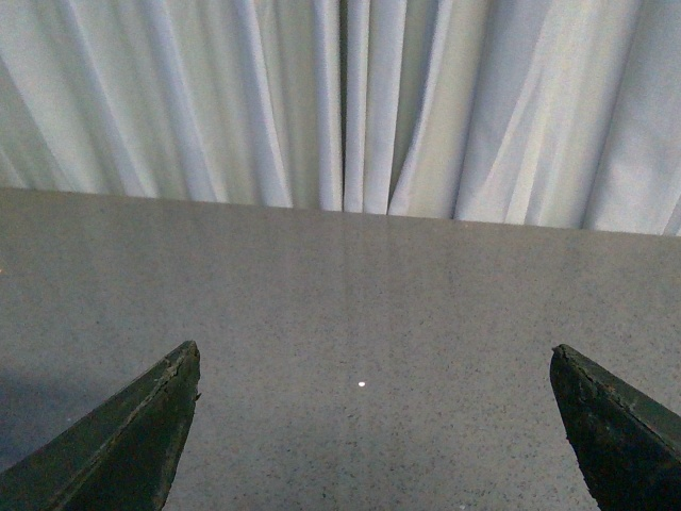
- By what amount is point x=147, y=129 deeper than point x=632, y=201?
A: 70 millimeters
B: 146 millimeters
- B
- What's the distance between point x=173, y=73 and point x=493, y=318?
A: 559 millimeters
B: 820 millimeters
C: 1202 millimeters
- A
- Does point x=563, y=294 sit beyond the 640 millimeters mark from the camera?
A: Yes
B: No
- B
